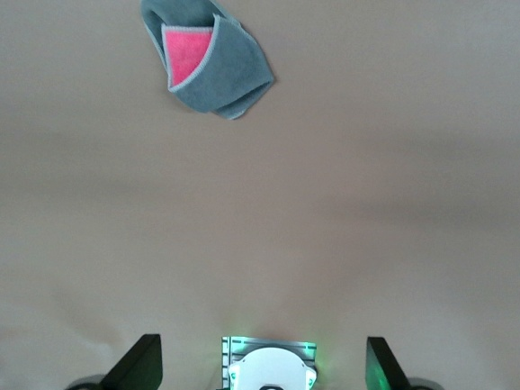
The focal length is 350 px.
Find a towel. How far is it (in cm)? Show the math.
Pixel: (208, 57)
Endpoints: (165, 68), (252, 36)
Size in the image = sqrt((252 - 165)^2 + (68 - 36)^2) = 93 px
Physical size ≈ 12.3 cm
Depth = focal length * physical size / size in the image = 350 * 12.3 / 93 = 46.3 cm
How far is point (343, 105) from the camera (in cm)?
50.2
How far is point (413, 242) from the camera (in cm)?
60.4
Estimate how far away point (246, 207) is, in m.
0.58
